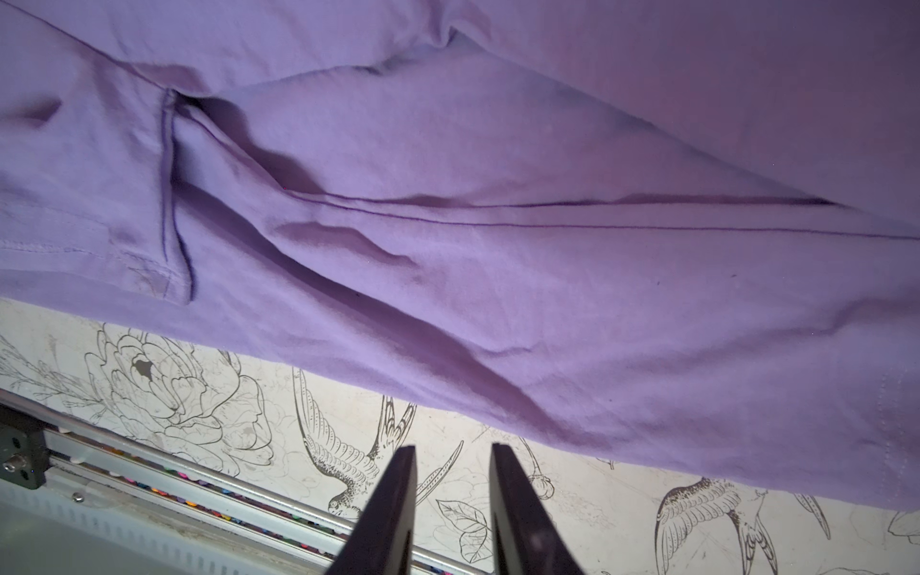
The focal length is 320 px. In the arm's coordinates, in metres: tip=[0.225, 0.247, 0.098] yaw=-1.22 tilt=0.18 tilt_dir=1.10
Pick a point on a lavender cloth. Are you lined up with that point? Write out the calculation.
Lavender cloth: at (500, 210)
Spot straight below the gripper: (474, 325)
Error right in the picture ≈ 0.011 m
Error up in the picture ≈ 0.059 m
Picture right, in the arm's axes = (cos(yaw), sin(yaw)) = (cos(-1.22), sin(-1.22)) = (0.344, -0.939)
Picture up, in the arm's axes = (-sin(yaw), cos(yaw)) = (0.939, 0.344)
Move = error right × picture right + error up × picture up = 0.011 × (0.344, -0.939) + 0.059 × (0.939, 0.344) = (0.059, 0.010) m
Target = tip + move = (0.225, 0.247) + (0.059, 0.010) = (0.284, 0.257) m
Distance to move = √(0.059² + 0.010²) = 0.060 m
Lined up (within 0.02 m)? 0.060 ≥ 0.02, so no
